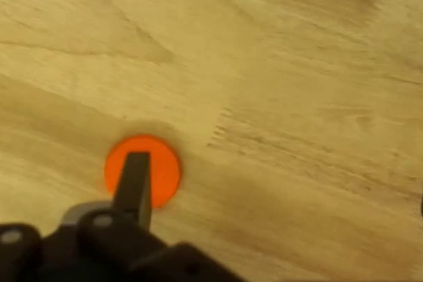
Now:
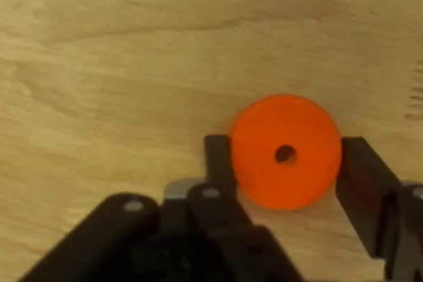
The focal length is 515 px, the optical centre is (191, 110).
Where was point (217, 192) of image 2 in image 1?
on the gripper
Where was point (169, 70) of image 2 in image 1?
[41, 77]
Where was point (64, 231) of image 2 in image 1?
out of view
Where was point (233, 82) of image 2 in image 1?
[86, 95]
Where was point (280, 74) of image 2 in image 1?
[121, 96]
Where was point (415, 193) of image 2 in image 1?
on the gripper
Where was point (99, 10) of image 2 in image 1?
out of view
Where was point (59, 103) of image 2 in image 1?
out of view
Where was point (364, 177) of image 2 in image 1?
on the gripper
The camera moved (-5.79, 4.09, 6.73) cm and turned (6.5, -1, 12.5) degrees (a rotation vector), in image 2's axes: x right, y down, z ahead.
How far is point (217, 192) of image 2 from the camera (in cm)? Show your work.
Match in image 1: it moves with the camera, so can't triangulate
Depth by eye ≈ 12.6 cm
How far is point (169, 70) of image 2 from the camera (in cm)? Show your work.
Match in image 1: (41, 77)
Lens distortion: small
Corrected for the turn = (41, 77) rotated by (-6.5, 1, -12.5) degrees = (53, 167)
Disparity in x = 53 - 169 = -116 px
Pixels from centre = 53 - 191 = -138 px
Depth = (focal length · move right - pixels from centre · move ahead) / disparity = (515 · (-5.79) - (-138) · 6.73) / (-116) = (-2981.85 - (-928.74)) / (-116) = -2053.11 / (-116) = 17.7 cm
